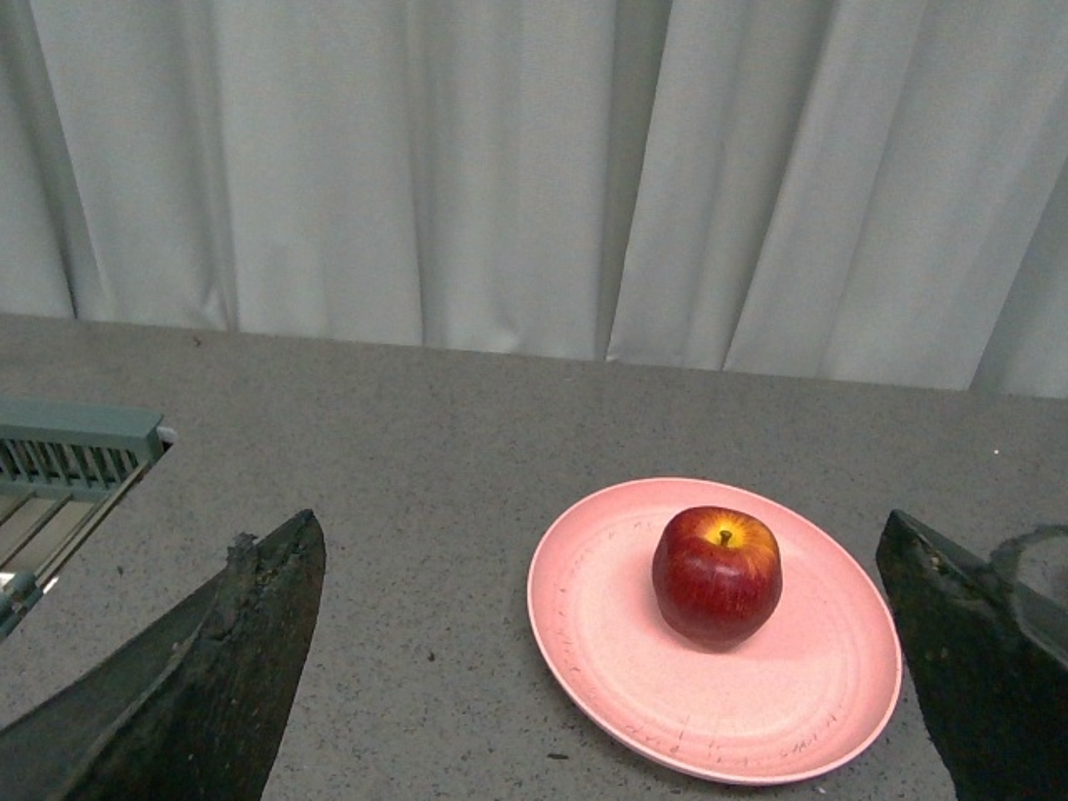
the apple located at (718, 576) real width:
7.3 cm
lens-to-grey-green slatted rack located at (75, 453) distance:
59.6 cm
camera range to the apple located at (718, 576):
37.4 cm
